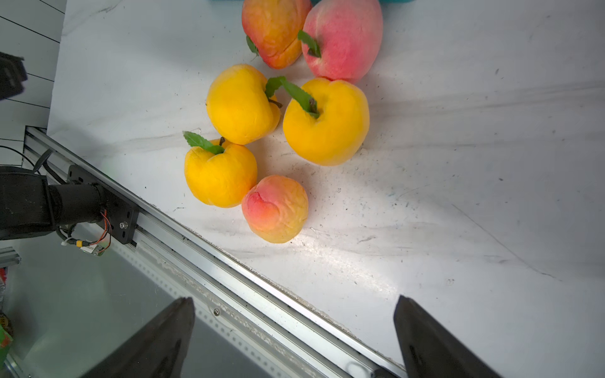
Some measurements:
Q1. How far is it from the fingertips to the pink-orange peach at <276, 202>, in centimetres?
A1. Distance is 11.3 cm.

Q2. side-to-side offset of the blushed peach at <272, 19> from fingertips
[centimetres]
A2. Should be 2.4 cm to the left.

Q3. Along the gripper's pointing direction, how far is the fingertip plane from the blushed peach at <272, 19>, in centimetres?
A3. Around 18.3 cm to go.

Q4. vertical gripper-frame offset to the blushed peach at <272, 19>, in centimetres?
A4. Target offset 13.3 cm up.

